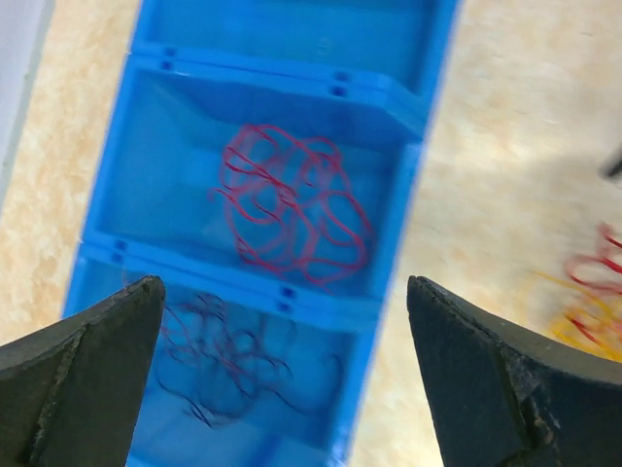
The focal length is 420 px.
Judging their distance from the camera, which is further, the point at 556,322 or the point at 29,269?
the point at 29,269

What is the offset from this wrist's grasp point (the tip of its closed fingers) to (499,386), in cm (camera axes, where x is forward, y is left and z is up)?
(-6.1, -4.8, -1.2)

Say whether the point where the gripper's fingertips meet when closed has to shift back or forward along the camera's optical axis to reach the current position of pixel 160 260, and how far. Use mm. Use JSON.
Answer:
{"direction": "forward", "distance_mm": 155}

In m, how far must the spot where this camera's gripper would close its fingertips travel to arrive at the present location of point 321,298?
0.135

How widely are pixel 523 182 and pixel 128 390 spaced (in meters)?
0.356

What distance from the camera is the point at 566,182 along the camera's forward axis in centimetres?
36.4

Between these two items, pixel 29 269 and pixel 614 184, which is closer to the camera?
pixel 614 184

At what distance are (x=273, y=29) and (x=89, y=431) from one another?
0.408 meters

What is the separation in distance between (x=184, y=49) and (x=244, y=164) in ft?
0.416

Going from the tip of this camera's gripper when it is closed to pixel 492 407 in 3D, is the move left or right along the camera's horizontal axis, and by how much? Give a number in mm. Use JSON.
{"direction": "right", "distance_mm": 48}

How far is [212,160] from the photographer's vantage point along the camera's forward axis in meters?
0.418

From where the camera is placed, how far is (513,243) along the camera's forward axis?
1.207 ft

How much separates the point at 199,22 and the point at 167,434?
369mm

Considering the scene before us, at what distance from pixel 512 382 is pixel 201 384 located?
369 mm

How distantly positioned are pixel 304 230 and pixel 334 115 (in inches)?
4.62

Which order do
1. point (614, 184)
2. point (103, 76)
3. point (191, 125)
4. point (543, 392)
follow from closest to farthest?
1. point (543, 392)
2. point (614, 184)
3. point (191, 125)
4. point (103, 76)

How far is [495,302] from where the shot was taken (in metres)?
0.368

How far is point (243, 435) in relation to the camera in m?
0.370

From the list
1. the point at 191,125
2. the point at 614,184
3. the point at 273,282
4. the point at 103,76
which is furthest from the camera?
the point at 103,76

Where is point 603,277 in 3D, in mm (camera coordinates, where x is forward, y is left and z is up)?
(355, -237, -36)

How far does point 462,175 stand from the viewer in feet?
1.242

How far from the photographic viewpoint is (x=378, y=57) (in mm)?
396

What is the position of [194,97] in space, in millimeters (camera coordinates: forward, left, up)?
(359, 102, 118)

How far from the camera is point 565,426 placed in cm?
6.8

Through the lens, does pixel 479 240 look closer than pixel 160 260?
No

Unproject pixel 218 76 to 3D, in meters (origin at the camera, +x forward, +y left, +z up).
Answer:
(0.304, 0.069, 0.115)

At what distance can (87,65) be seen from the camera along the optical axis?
45.6cm
